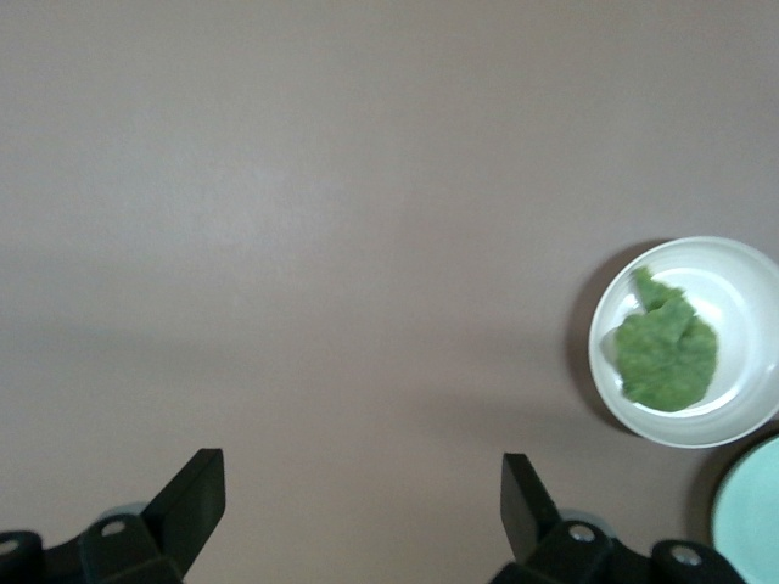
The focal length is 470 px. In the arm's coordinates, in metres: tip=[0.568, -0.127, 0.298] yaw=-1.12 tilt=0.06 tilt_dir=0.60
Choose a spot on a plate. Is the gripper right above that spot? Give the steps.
Plate: pixel (728, 280)
Spot straight below the gripper: (386, 352)
Error right in the image ≈ 0.327 m
Error up in the image ≈ 0.066 m
Image right, in the arm's axes = (cos(yaw), sin(yaw)) = (cos(-1.12), sin(-1.12)) = (0.436, -0.900)
Image up, in the arm's axes = (-sin(yaw), cos(yaw)) = (0.900, 0.436)
Move = error right × image right + error up × image up = 0.327 × (0.436, -0.900) + 0.066 × (0.900, 0.436) = (0.202, -0.266) m
New position = tip + move = (0.568, -0.127) + (0.202, -0.266) = (0.770, -0.393) m
Distance to move = √(0.202² + (-0.266)²) = 0.334 m
Lined up (within 0.02 m)? 0.334 ≥ 0.02, so no
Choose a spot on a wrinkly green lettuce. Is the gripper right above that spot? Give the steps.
Wrinkly green lettuce: pixel (666, 347)
Spot straight below the gripper: (386, 352)
Error right in the image ≈ 0.261 m
Error up in the image ≈ 0.005 m
Image right, in the arm's axes = (cos(yaw), sin(yaw)) = (cos(-1.12), sin(-1.12)) = (0.436, -0.900)
Image up, in the arm's axes = (-sin(yaw), cos(yaw)) = (0.900, 0.436)
Move = error right × image right + error up × image up = 0.261 × (0.436, -0.900) + 0.005 × (0.900, 0.436) = (0.118, -0.233) m
New position = tip + move = (0.568, -0.127) + (0.118, -0.233) = (0.686, -0.360) m
Distance to move = √(0.118² + (-0.233)²) = 0.261 m
Lined up (within 0.02 m)? 0.261 ≥ 0.02, so no
